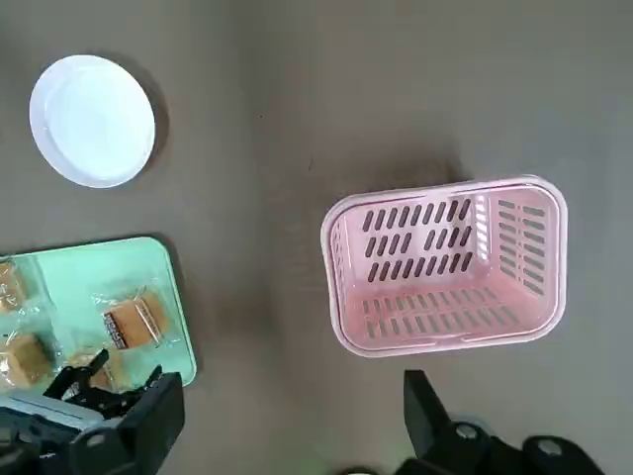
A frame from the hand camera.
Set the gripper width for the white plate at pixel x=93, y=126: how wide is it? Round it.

The white plate at pixel x=93, y=126 has a width of 0.18 meters.

